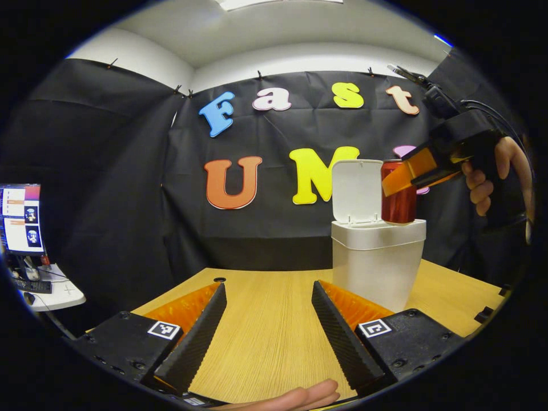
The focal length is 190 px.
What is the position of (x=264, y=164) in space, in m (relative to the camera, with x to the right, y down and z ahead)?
(-0.043, -0.216, 0.828)

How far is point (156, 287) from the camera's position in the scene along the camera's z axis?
0.687 meters

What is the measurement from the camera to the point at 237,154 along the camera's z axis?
33.34 inches

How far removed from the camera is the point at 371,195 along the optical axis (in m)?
0.446

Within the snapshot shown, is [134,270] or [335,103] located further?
[335,103]

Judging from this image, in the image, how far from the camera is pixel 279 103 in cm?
86.4

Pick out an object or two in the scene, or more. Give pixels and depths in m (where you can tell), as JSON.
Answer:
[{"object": "monitor", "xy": [17, 218]}, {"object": "red pop can", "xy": [399, 197]}, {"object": "wooden table", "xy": [262, 319], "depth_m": 0.379}, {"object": "white desktop bin", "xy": [376, 262], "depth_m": 0.275}]

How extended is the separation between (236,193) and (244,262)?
1.186 ft

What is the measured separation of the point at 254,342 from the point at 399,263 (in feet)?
1.139

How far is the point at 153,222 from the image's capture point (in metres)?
0.745

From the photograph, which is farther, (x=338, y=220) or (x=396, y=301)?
(x=338, y=220)

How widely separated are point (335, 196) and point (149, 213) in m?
0.809

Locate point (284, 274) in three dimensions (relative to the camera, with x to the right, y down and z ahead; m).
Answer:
(0.045, 0.325, 0.710)

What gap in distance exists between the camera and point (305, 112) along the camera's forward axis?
0.844 metres

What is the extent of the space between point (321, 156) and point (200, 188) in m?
0.602

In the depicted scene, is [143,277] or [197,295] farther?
[143,277]

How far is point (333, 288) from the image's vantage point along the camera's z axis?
0.126 metres

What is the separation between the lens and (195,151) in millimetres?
861
